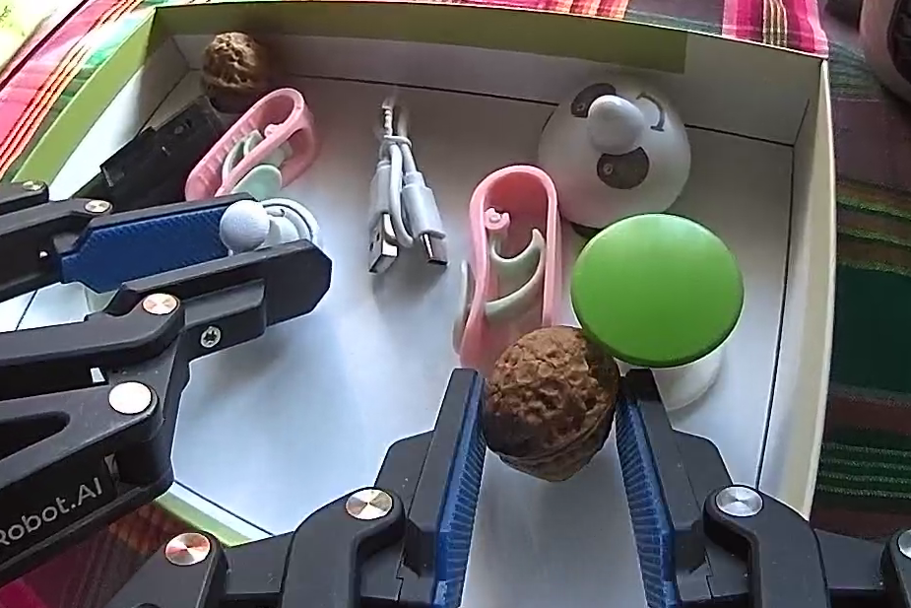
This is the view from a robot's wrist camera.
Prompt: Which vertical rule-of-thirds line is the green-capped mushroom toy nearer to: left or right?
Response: right

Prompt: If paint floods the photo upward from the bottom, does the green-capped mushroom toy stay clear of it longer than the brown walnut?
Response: yes

